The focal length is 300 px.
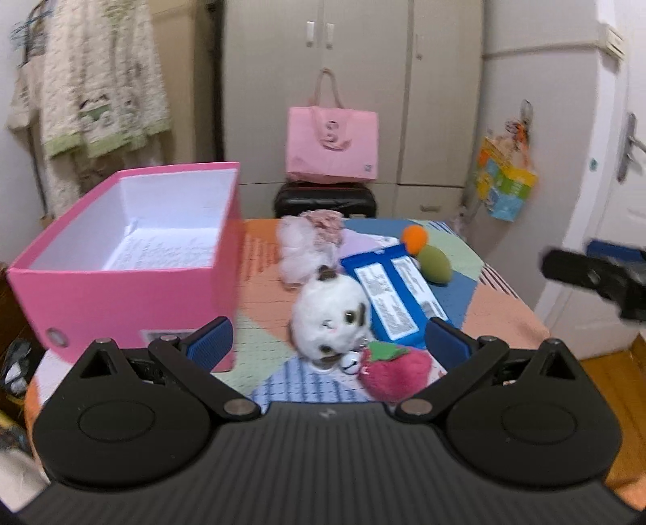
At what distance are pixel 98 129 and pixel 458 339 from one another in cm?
102.1

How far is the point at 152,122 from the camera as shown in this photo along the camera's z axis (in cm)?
90.7

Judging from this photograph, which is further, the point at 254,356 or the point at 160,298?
the point at 254,356

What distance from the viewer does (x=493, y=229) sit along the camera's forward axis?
1.062 m

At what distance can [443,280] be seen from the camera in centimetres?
35.1

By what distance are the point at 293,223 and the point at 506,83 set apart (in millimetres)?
1101

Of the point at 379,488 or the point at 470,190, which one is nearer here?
the point at 379,488

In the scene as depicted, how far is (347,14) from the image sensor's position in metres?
0.851

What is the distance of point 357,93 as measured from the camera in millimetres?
1014

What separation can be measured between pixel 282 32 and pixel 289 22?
0.047m

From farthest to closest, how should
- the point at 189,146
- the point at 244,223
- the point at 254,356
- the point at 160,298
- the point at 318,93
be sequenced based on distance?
the point at 189,146 → the point at 318,93 → the point at 244,223 → the point at 254,356 → the point at 160,298

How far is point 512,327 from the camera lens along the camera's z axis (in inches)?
11.53

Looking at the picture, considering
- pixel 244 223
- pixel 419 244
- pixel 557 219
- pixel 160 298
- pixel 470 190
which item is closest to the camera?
pixel 160 298

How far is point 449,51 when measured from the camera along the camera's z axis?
0.949m

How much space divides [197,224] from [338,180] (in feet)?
2.168

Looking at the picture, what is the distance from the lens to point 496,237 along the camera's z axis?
104.3 centimetres

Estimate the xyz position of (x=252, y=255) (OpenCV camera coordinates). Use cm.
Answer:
(-10.1, 0.8, 40.5)

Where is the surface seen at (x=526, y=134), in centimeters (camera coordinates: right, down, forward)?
(67.2, -38.5, 79.5)

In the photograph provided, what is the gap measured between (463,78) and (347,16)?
0.534 metres

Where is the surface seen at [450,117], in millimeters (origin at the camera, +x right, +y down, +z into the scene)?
(519, -548, 1096)

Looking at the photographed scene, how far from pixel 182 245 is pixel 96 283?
0.243 m

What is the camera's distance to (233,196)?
1.060ft

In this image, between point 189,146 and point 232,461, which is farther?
point 189,146
